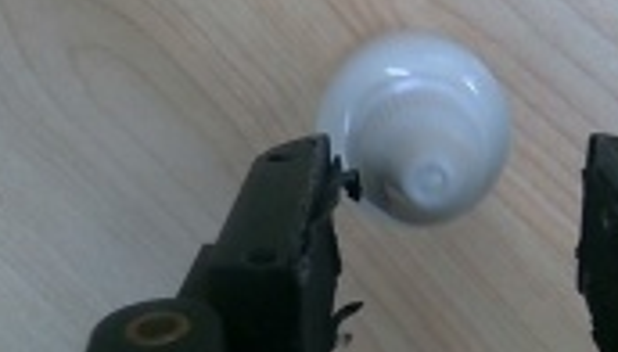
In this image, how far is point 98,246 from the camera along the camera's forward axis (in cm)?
18.1

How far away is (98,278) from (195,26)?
6.1 centimetres

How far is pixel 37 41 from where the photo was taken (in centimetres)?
17.2

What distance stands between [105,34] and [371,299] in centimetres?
8.2

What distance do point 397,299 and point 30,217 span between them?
84mm

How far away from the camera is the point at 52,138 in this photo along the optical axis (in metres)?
0.176

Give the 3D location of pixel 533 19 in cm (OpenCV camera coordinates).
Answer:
(4.8, -3.3, 16.2)

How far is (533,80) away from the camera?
0.540 ft

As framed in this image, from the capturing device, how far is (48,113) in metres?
0.175

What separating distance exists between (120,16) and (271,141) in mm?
41

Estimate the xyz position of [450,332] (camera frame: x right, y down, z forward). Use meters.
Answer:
(0.033, 0.036, 0.178)

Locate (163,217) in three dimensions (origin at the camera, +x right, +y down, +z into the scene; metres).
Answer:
(-0.032, 0.009, 0.178)

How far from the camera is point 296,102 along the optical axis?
17.0 cm

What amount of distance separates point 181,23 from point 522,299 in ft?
0.319

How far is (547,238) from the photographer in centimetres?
17.2

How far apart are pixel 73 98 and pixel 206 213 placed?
0.038 metres

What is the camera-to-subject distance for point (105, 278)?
0.182 meters

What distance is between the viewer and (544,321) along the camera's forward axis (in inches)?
6.93
